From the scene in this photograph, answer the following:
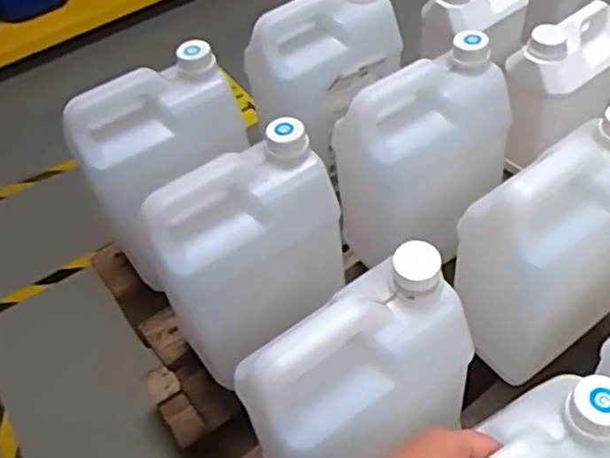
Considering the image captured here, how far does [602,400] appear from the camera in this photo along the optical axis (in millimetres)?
461

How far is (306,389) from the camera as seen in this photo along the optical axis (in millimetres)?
535

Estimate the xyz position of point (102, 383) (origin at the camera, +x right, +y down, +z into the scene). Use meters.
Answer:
(-0.528, 0.404, 1.787)

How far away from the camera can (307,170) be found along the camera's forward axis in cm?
69.7

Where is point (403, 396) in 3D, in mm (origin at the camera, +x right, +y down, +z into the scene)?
(84, 142, 569)

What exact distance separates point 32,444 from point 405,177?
4.582 ft

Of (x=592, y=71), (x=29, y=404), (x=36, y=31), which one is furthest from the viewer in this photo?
(x=36, y=31)

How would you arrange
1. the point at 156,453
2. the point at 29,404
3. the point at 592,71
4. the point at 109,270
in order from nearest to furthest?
1. the point at 592,71
2. the point at 109,270
3. the point at 156,453
4. the point at 29,404

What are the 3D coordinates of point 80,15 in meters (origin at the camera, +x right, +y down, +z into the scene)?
(-0.867, -0.825, 2.648)

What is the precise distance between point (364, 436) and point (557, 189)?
0.28 meters

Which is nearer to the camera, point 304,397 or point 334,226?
point 304,397

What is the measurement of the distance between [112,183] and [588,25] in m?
0.65

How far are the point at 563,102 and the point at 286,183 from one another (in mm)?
421

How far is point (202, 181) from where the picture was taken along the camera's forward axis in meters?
0.66

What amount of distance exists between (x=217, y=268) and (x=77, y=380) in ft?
4.15

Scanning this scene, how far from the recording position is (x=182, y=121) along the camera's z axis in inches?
31.82

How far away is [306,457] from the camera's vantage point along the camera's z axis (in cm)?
53.6

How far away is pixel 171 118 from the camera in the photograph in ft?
2.62

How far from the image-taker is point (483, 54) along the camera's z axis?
758 mm

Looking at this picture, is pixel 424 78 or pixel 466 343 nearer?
pixel 466 343

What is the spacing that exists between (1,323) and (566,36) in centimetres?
158.5

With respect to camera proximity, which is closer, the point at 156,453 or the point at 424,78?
the point at 424,78

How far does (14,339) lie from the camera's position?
1.82 metres
